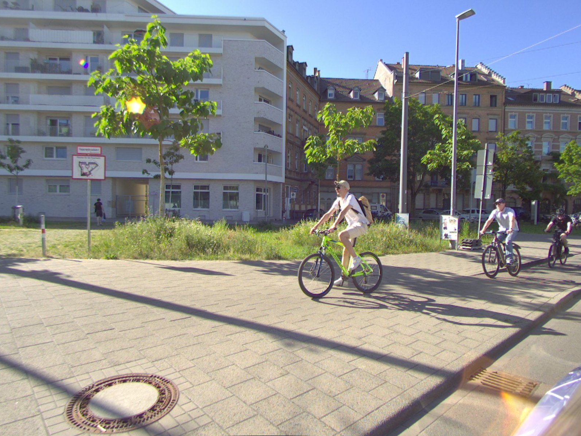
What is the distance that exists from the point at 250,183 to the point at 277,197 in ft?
14.0

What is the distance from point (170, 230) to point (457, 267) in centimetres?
799

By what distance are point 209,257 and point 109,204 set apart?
28.9 m

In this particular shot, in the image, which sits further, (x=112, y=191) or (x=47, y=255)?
(x=112, y=191)

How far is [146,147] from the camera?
3298 centimetres

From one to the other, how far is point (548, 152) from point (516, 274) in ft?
180

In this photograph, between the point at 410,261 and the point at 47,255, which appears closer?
the point at 47,255

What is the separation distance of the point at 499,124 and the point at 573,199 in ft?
49.4

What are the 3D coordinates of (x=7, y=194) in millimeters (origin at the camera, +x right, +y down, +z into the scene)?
(-26689, -2144, 32463)

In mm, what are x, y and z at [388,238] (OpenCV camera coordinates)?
(3364, 662, 12706)

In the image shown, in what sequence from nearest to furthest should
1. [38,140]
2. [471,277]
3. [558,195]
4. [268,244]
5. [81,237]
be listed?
[471,277], [268,244], [81,237], [38,140], [558,195]

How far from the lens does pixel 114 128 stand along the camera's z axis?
1037 centimetres

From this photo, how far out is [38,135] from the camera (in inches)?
1264

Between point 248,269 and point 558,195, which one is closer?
point 248,269

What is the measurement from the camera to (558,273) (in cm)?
972

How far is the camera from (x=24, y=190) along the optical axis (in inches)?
1284

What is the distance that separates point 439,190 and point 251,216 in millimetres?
30169

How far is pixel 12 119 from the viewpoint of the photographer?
32001 mm

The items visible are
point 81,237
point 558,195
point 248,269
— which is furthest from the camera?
point 558,195

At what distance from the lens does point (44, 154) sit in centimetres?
3245

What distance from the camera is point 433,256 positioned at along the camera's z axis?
11.2 meters

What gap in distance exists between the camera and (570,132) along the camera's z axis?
53.3m

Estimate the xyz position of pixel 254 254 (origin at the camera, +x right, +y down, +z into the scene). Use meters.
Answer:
(-0.98, 0.92, 9.44)
